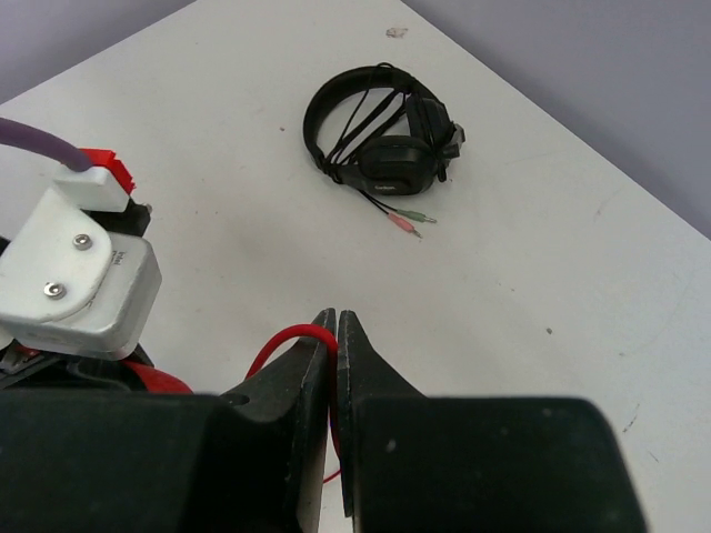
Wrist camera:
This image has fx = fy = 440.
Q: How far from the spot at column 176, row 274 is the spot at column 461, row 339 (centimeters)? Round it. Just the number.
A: 33
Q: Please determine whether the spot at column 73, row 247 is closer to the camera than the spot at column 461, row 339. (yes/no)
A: yes
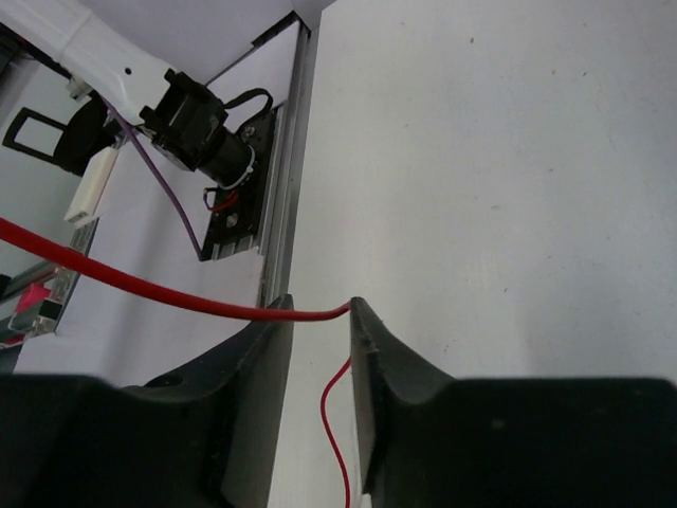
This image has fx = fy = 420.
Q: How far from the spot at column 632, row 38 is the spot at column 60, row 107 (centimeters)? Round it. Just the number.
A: 291
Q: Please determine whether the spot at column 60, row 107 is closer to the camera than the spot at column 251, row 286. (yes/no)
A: no
